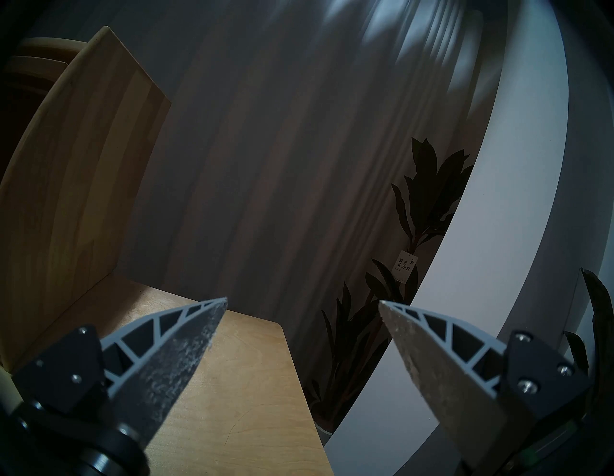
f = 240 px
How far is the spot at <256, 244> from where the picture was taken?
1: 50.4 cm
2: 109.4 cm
2
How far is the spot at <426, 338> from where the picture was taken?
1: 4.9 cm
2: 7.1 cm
2
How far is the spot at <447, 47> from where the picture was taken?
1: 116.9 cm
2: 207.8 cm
1
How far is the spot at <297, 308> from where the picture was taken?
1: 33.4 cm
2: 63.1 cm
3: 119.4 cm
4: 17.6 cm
3
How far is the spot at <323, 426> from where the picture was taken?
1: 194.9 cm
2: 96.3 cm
2
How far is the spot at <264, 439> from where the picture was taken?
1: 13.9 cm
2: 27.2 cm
2
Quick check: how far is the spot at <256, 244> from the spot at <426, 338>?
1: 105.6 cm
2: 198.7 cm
1
